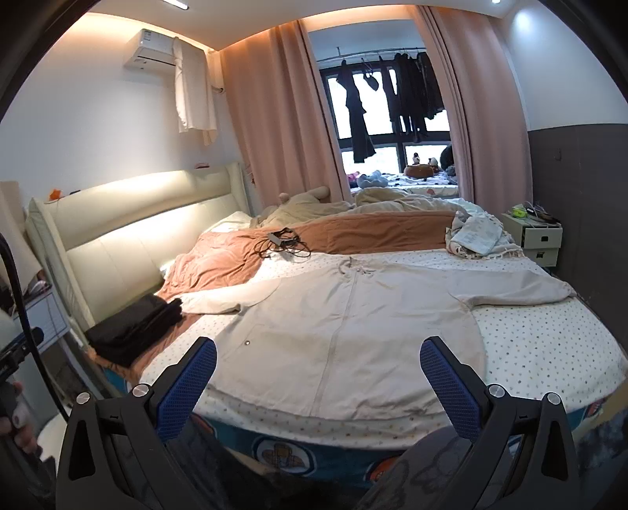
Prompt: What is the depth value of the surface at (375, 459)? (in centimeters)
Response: Close to 39 cm.

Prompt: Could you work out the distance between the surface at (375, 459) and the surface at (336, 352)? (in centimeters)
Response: 27 cm

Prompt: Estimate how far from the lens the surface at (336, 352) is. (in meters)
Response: 0.52 m.

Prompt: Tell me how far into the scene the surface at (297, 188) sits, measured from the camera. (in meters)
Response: 2.06 m from the camera.

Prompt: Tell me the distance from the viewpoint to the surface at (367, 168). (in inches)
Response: The camera is 106 in from the surface at (367, 168).

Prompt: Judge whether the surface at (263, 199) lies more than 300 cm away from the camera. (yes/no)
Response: No

